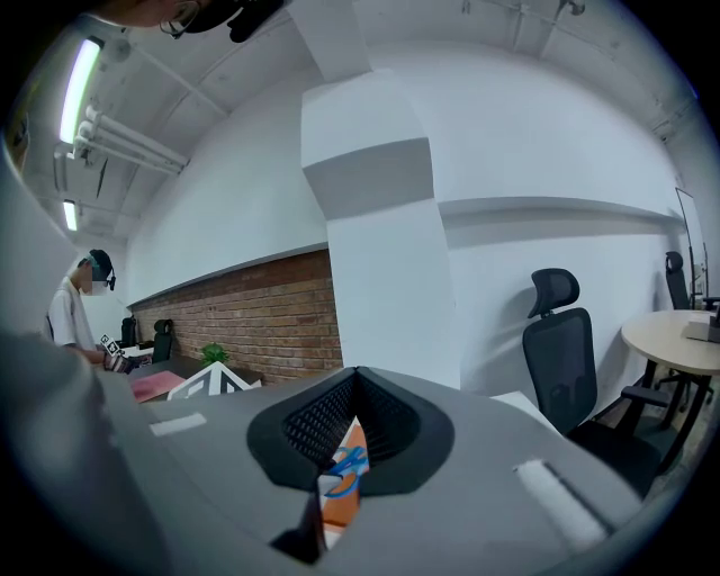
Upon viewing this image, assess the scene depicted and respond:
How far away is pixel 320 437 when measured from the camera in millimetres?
65

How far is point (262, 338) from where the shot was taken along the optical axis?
93.4 centimetres

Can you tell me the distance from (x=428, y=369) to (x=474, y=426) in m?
0.573

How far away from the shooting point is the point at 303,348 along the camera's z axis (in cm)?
86.2

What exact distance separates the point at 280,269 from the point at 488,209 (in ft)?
3.515

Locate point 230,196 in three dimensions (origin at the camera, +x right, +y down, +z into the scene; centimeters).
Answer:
(-81.4, -57.0, 84.5)

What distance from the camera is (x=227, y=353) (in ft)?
3.374

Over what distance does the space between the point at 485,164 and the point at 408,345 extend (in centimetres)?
76.2

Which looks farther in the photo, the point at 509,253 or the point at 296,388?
the point at 509,253

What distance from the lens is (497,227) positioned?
24.38 inches

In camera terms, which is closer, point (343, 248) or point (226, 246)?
point (343, 248)

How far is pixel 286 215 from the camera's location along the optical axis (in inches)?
28.58

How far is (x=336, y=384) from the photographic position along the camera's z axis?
8.3 cm

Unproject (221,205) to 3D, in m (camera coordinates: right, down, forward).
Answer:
(-0.902, -0.532, 0.866)

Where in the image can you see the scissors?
(344, 464)

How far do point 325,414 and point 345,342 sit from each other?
549 millimetres

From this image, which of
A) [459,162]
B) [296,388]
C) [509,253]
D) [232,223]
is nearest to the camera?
[296,388]

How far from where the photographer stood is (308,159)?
1.530 feet
